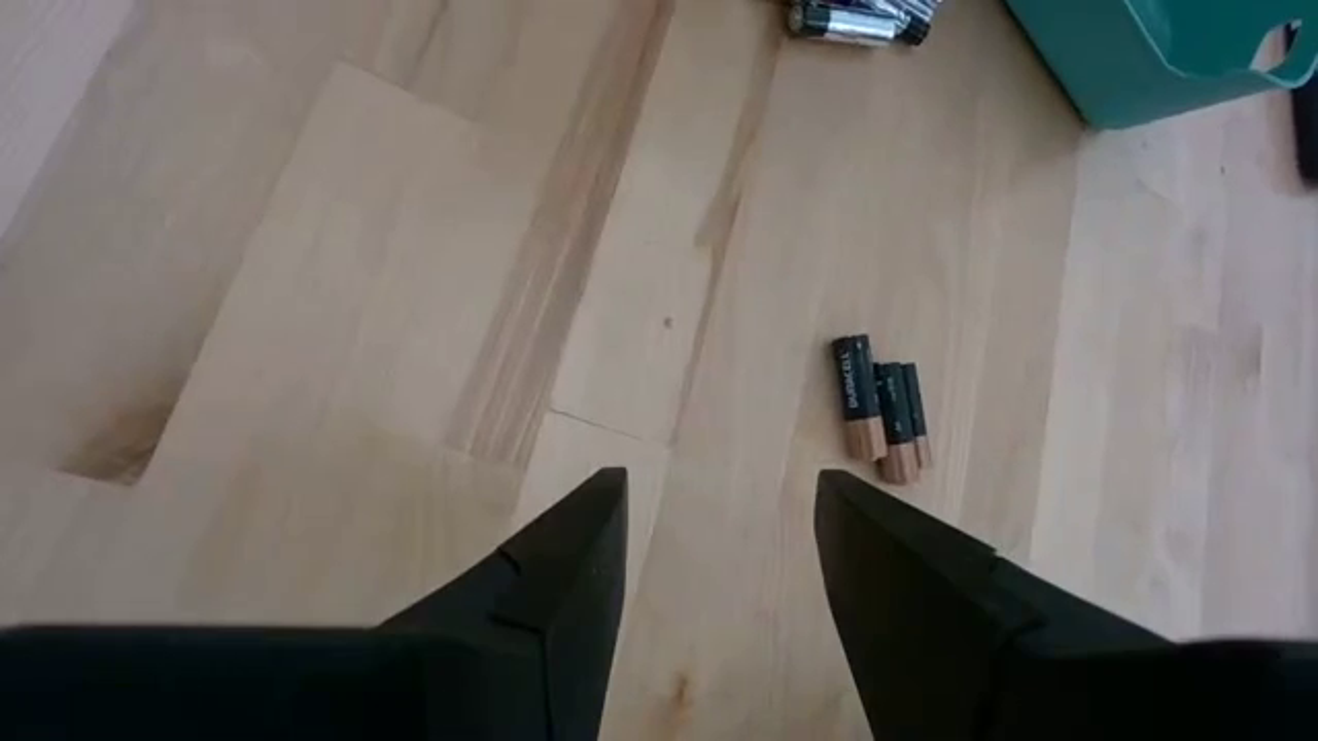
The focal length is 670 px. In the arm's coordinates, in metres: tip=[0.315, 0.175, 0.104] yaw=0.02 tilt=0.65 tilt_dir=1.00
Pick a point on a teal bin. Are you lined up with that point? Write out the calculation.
Teal bin: at (1150, 58)
Going straight down, the gripper lands at: (558, 486)
Error right in the image: about 0.259 m
Error up in the image: about 0.195 m
Image right, in the arm's axes = (cos(yaw), sin(yaw)) = (cos(0.02), sin(0.02)) = (1.000, 0.020)
Image up, in the arm's axes = (-sin(yaw), cos(yaw)) = (-0.020, 1.000)
Move = error right * image right + error up * image up = 0.259 * (1.000, 0.020) + 0.195 * (-0.020, 1.000) = (0.255, 0.200) m
New position = tip + move = (0.315, 0.175) + (0.255, 0.200) = (0.570, 0.375) m
Length of the move = sqrt(0.255^2 + 0.200^2) = 0.324 m
Lined up (within 0.02 m)? 0.324 >= 0.02, so no
